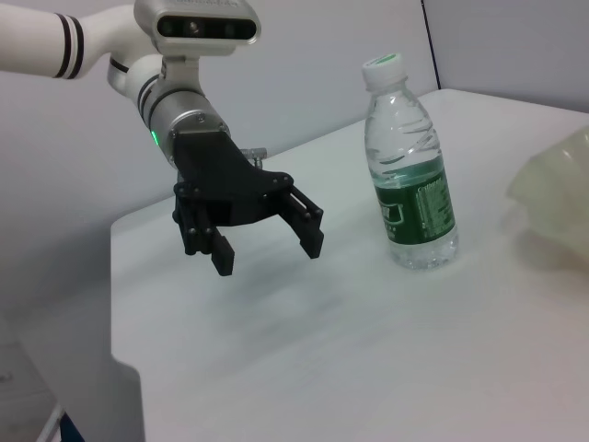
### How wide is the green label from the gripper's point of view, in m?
Roughly 0.056 m

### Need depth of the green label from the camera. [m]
Roughly 0.453 m

